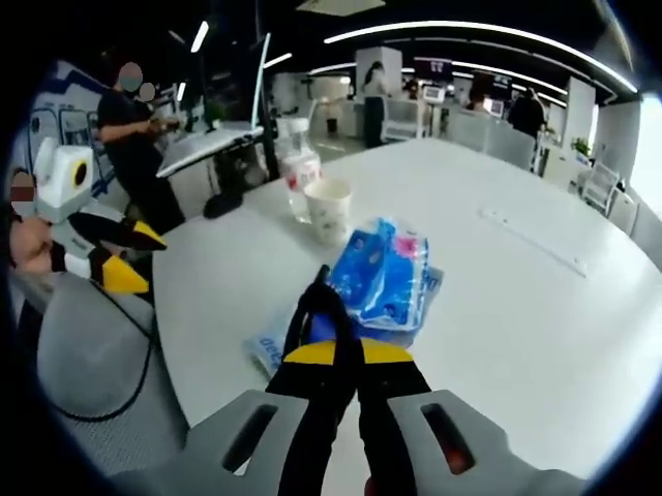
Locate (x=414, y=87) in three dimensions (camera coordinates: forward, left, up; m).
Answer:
(2.048, -0.866, 1.834)

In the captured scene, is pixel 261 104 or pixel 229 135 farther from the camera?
pixel 261 104

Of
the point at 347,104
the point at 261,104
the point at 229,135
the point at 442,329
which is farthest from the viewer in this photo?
the point at 347,104

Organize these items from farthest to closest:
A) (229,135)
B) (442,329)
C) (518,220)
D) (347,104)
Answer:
(347,104)
(229,135)
(518,220)
(442,329)

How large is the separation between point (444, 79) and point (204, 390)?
3.731m

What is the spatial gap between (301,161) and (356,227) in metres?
0.139

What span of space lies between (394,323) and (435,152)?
749mm

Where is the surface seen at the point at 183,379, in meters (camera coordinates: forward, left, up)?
(0.159, 0.177, -0.156)

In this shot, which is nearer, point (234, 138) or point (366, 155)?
point (234, 138)

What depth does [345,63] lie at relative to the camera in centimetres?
338.0

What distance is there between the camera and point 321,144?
3689 millimetres

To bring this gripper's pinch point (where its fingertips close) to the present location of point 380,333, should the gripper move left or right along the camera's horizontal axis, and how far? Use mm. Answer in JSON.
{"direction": "right", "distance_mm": 25}

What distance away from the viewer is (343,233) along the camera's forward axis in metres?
0.328

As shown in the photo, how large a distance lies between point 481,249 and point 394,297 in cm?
20.1

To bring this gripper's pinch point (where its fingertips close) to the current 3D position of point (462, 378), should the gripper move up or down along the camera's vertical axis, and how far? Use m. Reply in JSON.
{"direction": "down", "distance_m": 0.082}

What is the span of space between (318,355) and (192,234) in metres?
0.422

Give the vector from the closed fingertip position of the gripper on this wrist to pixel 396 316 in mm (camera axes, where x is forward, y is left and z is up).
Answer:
(73, -42, -19)

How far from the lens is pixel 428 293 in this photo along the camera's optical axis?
0.228 meters

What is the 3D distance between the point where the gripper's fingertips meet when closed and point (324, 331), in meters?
0.097

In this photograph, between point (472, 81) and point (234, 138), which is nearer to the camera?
point (234, 138)

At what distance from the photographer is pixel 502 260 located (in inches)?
11.08

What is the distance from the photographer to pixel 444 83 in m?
2.364

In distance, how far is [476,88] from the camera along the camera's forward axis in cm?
207.8

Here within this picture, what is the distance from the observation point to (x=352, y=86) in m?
3.569

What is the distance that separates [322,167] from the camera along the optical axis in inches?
23.75

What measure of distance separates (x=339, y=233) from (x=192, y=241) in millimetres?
292

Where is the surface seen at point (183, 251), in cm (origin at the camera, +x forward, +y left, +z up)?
(33.5, 29.7, -2.1)
